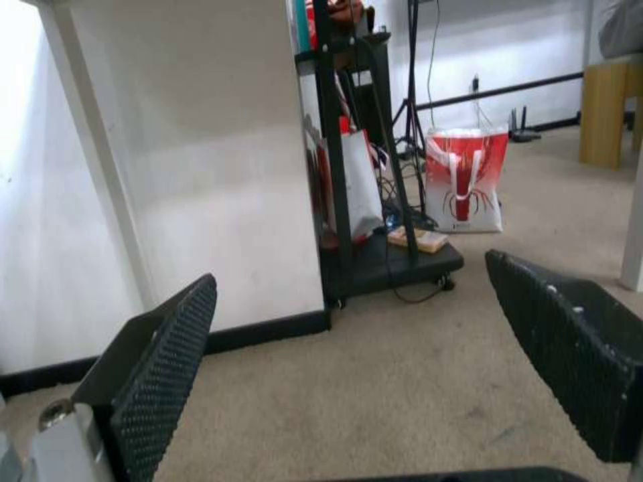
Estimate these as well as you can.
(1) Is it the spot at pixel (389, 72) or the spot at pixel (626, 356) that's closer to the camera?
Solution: spot at pixel (626, 356)
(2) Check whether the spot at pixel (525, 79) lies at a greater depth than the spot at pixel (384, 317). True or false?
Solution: True
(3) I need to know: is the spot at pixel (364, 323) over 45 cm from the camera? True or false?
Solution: True
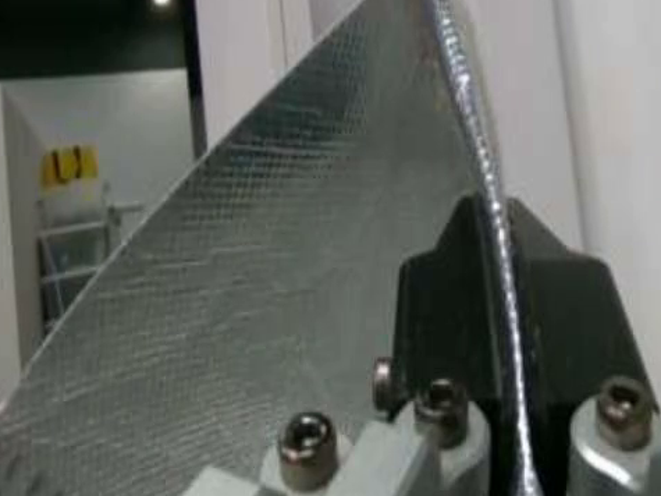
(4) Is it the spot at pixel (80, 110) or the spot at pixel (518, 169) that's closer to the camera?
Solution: spot at pixel (518, 169)
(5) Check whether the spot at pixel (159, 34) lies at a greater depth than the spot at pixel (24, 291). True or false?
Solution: True
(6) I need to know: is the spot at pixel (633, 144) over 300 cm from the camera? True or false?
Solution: False
